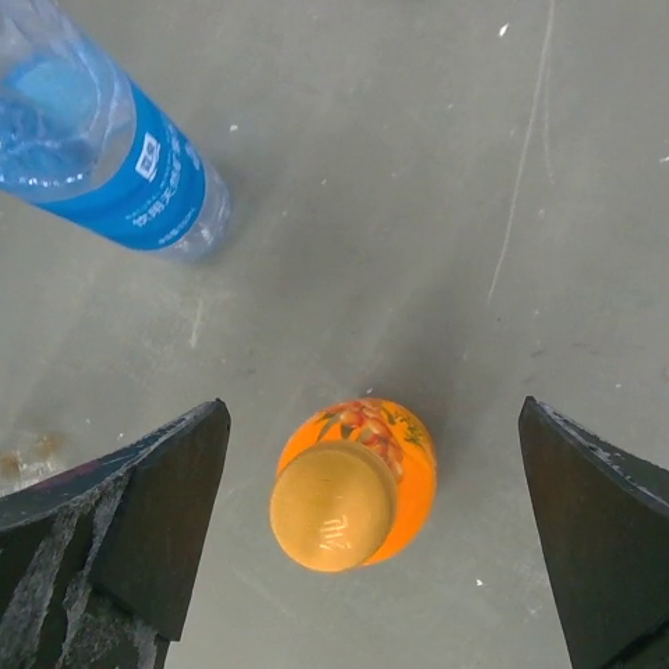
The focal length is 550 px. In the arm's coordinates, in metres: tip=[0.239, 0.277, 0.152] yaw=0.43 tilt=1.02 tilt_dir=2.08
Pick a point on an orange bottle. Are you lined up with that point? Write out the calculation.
Orange bottle: at (351, 501)
Spot straight below the gripper: (400, 414)
Gap right in the image: about -0.009 m
Gap up in the image: about -0.027 m
Image right, in the arm's axes = (cos(yaw), sin(yaw)) = (cos(0.43), sin(0.43)) = (0.909, 0.417)
Image up, in the arm's axes = (-sin(yaw), cos(yaw)) = (-0.417, 0.909)
Move = gap right * image right + gap up * image up = -0.009 * (0.909, 0.417) + (-0.027) * (-0.417, 0.909) = (0.003, -0.028) m
Goal = tip + move = (0.239, 0.277) + (0.003, -0.028) = (0.242, 0.249) m
Distance to move = sqrt(0.003^2 + (-0.028)^2) = 0.028 m
Lined up (within 0.02 m)? 0.028 >= 0.02, so no
